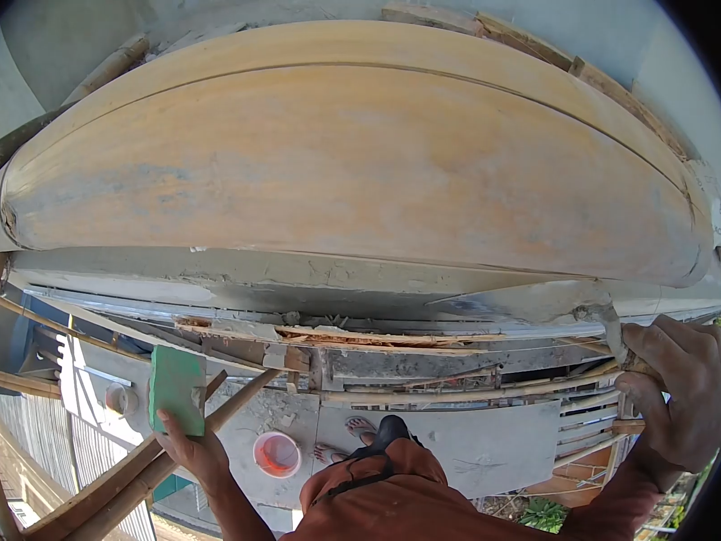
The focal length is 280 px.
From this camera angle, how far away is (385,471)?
40.4cm

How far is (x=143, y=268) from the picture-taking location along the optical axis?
17.2cm

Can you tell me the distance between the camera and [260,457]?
1.036 meters

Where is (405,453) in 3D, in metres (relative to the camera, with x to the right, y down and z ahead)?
(0.105, 0.381, 0.489)

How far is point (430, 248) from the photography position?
0.594 ft

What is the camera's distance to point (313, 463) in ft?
3.653

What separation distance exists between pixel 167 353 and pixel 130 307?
0.081 m

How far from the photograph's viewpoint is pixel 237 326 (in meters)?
0.133

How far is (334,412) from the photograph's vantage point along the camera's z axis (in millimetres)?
1291

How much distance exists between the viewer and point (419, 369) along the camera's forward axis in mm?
2308

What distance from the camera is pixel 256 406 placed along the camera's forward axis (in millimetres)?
1265

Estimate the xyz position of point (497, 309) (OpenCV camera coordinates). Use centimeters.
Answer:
(10.4, 2.8, 18.9)

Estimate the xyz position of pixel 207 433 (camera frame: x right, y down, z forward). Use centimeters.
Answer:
(-20.4, 22.3, 28.8)
